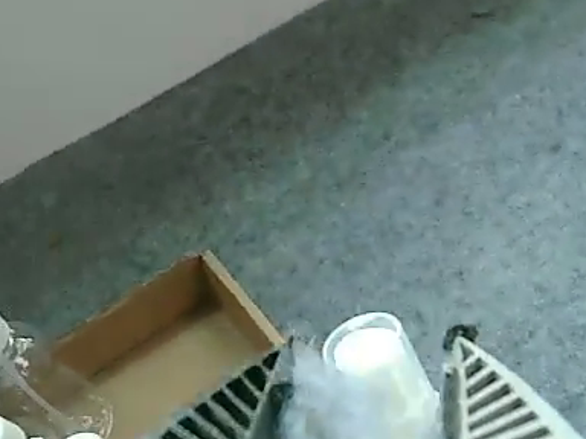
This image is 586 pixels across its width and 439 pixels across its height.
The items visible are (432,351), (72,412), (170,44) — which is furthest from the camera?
(170,44)

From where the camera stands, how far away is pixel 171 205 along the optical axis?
0.45m

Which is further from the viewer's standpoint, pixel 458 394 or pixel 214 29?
pixel 214 29

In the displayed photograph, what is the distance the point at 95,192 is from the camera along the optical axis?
46.6 centimetres

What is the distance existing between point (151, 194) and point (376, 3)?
23.3cm

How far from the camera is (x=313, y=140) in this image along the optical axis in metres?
0.47

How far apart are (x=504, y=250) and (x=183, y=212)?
0.659 ft

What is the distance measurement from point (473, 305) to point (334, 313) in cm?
7.8

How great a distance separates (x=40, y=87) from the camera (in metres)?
0.45

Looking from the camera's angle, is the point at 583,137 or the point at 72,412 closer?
the point at 72,412

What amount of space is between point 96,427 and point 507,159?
11.52 inches

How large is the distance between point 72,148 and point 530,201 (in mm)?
310

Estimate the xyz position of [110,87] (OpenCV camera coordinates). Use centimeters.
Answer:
(-12.5, -9.0, 48.4)

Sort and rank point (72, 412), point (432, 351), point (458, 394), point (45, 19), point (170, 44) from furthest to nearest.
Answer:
point (170, 44) > point (45, 19) > point (432, 351) > point (72, 412) > point (458, 394)

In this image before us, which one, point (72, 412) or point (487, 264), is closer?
point (72, 412)

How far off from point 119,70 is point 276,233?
0.16 meters

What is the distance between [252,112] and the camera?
491mm

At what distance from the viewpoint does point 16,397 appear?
0.30 metres

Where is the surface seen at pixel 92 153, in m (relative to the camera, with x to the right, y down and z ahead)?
(-0.139, -0.046, 0.487)

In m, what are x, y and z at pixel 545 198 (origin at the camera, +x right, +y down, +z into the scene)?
(0.154, -0.013, 0.418)

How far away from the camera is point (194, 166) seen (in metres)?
0.47

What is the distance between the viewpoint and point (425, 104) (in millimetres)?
476

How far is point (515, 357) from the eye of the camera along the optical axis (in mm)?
362
